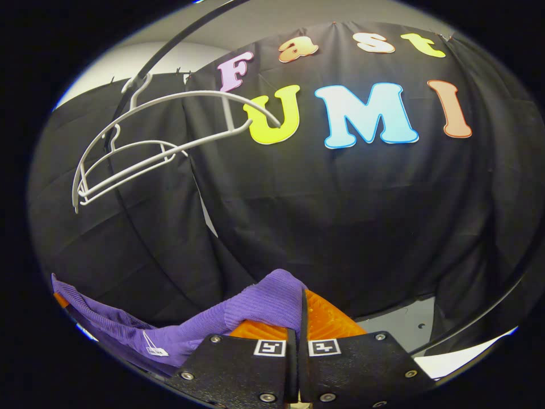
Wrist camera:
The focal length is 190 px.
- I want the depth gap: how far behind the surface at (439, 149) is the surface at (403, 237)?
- 14.9 centimetres.
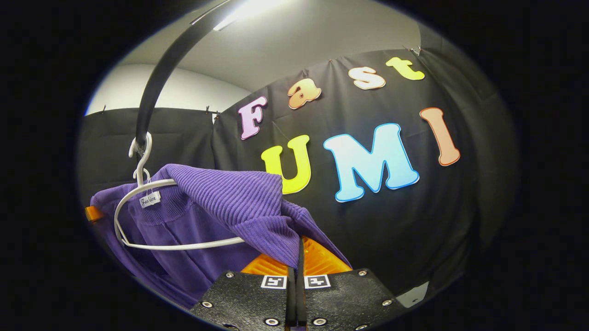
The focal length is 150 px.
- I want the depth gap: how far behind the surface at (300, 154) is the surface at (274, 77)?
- 143.2 centimetres.
